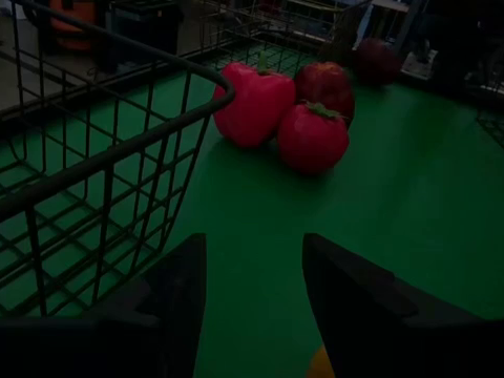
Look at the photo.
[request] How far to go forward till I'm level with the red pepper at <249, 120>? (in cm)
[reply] 23 centimetres.
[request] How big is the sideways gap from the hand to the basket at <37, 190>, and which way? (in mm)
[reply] 57 millimetres to the left.
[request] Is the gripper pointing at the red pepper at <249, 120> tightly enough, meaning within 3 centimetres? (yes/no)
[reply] Yes.
